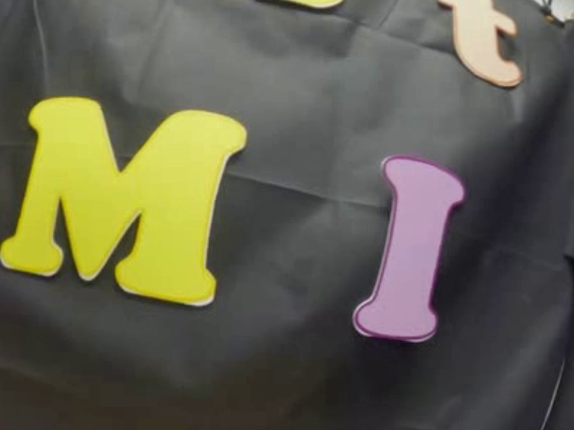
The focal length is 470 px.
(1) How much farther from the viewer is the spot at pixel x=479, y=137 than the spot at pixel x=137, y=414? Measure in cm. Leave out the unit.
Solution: 12.7
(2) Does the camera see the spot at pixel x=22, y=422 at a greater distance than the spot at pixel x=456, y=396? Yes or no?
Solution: no
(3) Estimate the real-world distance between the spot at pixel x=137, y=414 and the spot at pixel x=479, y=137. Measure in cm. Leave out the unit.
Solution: 79.8
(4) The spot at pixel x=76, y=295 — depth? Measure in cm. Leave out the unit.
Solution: 67.6
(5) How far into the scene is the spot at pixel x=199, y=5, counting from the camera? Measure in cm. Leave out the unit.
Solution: 75.5
